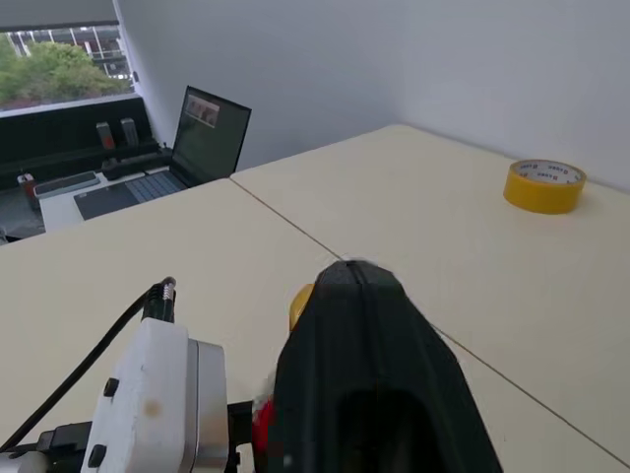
Compute the depth difference, point (x=447, y=129) minus point (x=417, y=256).
A. 0.63 meters
B. 0.19 meters
C. 0.35 meters
D. 0.11 meters

C

How far is the laptop at (x=208, y=129) from me, looking through this camera?
A. 4.24 meters
B. 0.96 meters
C. 8.93 meters
D. 2.01 meters

B

Can you tell if point (x=534, y=156) is more than 1 meter away from the camera?
A. No
B. Yes

A

